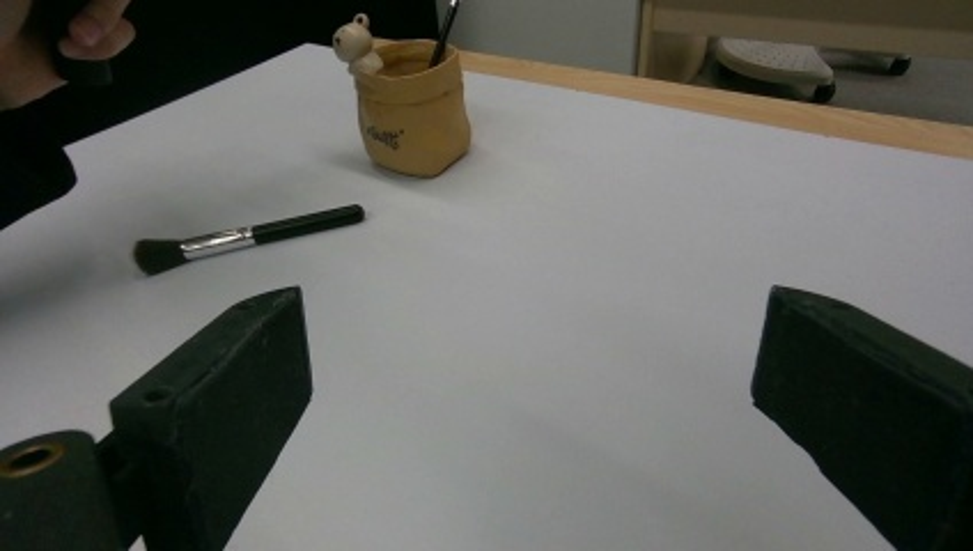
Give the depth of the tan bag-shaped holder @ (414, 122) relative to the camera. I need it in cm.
34.3
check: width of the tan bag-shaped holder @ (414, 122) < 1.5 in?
no
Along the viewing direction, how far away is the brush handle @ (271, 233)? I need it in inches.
13.0
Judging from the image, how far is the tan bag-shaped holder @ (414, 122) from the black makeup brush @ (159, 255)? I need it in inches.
7.3
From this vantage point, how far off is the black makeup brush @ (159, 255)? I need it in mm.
318
